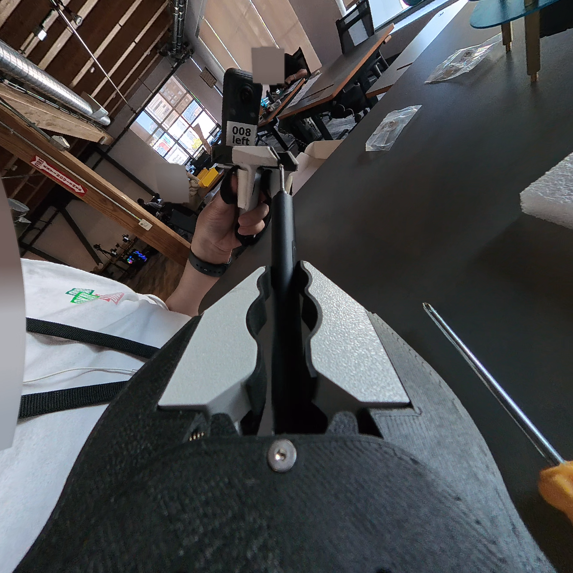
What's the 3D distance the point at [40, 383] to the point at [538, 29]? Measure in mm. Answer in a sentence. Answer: The point at [538, 29] lies at a distance from the point at [40, 383] of about 418 mm.
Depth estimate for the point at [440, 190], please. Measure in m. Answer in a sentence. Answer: From the viewpoint of this photo, the point at [440, 190] is 0.179 m away.
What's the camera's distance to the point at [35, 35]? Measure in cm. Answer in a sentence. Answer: The depth of the point at [35, 35] is 284.2 cm.
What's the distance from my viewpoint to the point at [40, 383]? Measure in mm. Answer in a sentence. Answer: The point at [40, 383] sits 175 mm from the camera.
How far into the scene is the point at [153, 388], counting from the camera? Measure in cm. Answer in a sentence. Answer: From the lens, the point at [153, 388] is about 6.7 cm away.
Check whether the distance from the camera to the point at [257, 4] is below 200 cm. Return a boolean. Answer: False
